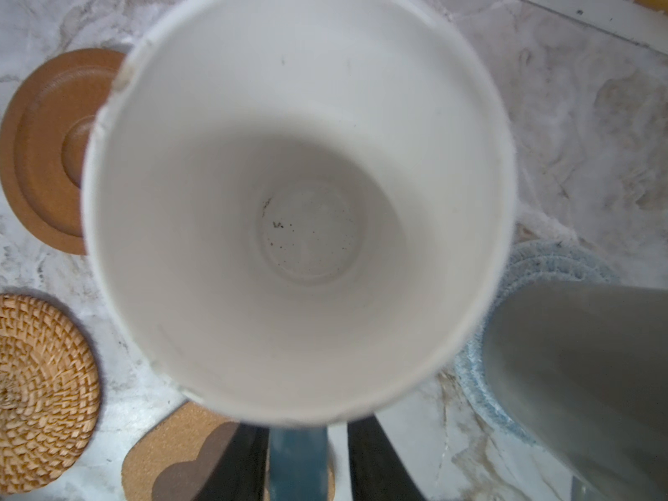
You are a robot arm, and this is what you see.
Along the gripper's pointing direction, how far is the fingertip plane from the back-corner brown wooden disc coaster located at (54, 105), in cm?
11.4 centimetres
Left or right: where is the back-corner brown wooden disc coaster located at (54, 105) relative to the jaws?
left
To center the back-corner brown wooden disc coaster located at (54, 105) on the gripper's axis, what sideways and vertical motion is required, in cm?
left 14.7 centimetres and up 8.4 centimetres
